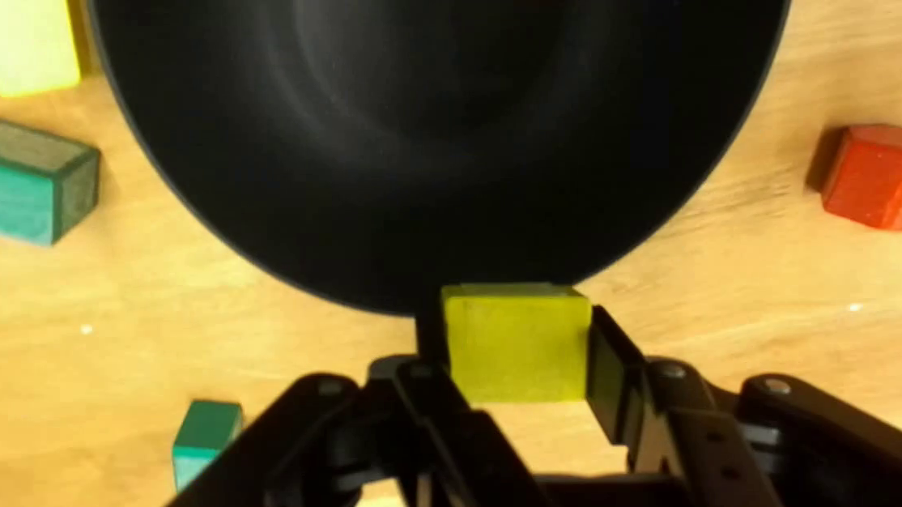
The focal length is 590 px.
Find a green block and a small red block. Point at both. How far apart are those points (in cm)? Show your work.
Green block: pixel (11, 176), depth ≈ 19.4 cm
Small red block: pixel (875, 191), depth ≈ 20.9 cm
Offset in the image plane ≈ 29.3 cm
Depth offset = 20.9 - 19.4 = 1.5 cm
Distance = sqrt(offset in the image plane^2 + depth offset^2) = sqrt(29.3^2 + 1.5^2) = 29.3 cm
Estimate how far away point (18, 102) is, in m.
0.218
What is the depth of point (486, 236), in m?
0.210
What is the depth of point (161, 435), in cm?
30.5
